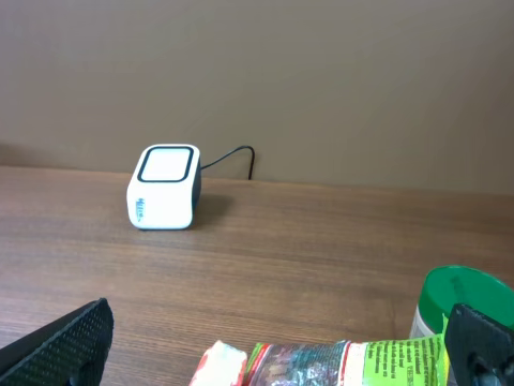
Q1. Is the gripper going to be short of the green packet even after moving 6 centimetres in the direction it points?
A1. yes

Q2. Would you say the green packet is left or right of the gripper?
A2. right

Q3. How far up or down in the gripper frame must the TCP shift to be aligned with the green packet?
A3. 12.1 centimetres down

